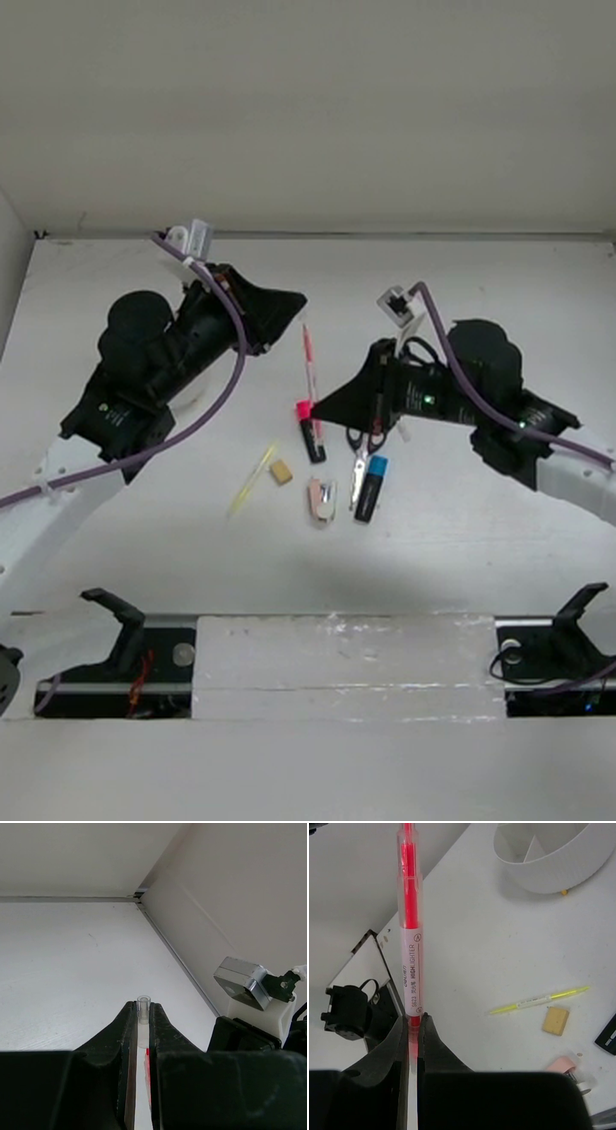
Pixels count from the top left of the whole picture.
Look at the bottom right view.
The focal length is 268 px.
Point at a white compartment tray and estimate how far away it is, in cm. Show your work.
Location: (554, 865)
Edges: (498, 858), (608, 858)
Size in the image = 608 - 498 = 110 px
Physical size: about 14.2 cm
Depth = focal length * physical size / size in the image = 268 * 14.2 / 110 = 34.6 cm
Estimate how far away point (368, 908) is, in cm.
71.4
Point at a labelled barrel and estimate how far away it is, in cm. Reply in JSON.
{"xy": [410, 924], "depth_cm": 11.3}
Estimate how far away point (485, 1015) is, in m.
0.415
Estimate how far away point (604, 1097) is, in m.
0.282
